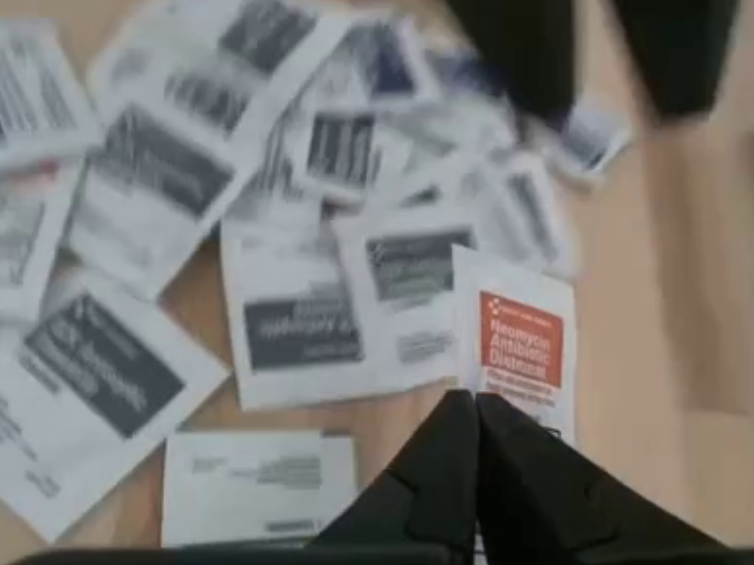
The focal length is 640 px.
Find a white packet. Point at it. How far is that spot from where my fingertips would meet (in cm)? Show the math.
Where the fingertips would meet: pixel (476, 413), depth: about 10.9 cm
White packet: pixel (86, 384), depth: about 15.8 cm
Forward = object depth - fingertip depth = 15.8 - 10.9 = 4.9 cm
Right of the fingertips: about -9.2 cm
Down from the fingertips: about 0.1 cm
Straight-line distance = sqrt(forward^2 + right^2 + down^2) = sqrt(4.9^2 + (-9.2)^2 + 0.1^2) = 10.4 cm
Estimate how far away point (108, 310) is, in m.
0.166
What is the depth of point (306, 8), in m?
0.229
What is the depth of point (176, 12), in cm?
20.9
